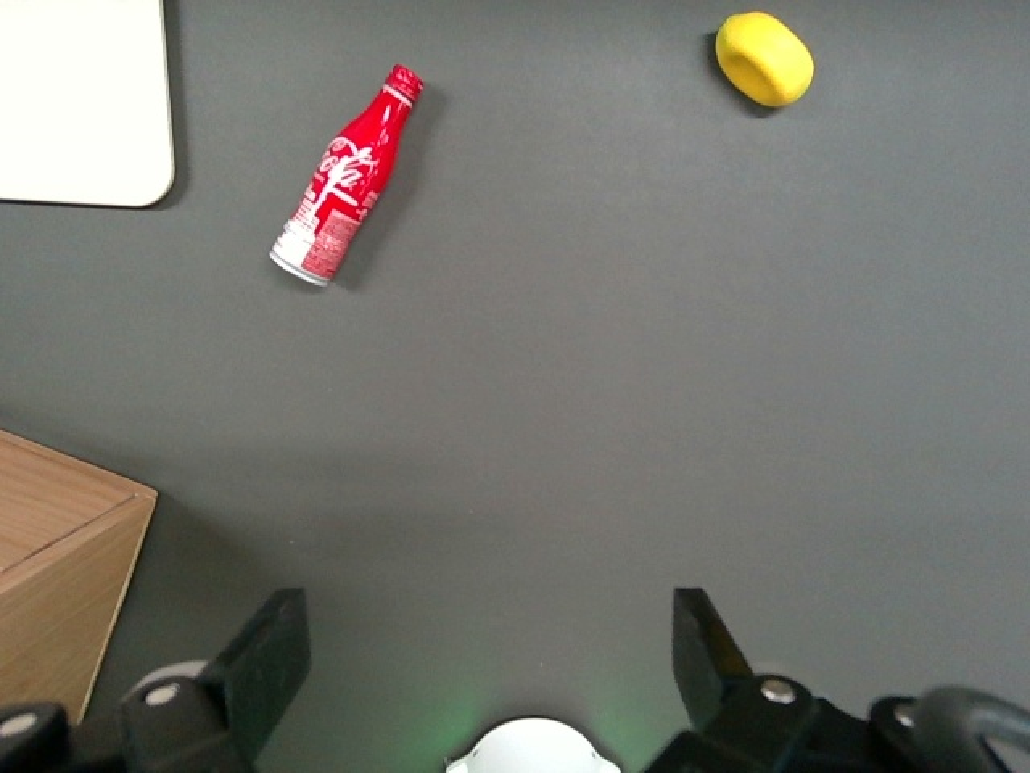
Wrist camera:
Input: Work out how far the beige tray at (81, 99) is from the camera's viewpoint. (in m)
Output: 0.516 m
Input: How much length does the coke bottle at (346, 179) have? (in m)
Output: 0.187 m
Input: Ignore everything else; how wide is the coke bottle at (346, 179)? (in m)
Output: 0.052 m
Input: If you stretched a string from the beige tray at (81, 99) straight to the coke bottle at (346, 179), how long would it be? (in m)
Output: 0.246 m
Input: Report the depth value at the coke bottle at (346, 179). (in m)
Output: 0.489 m
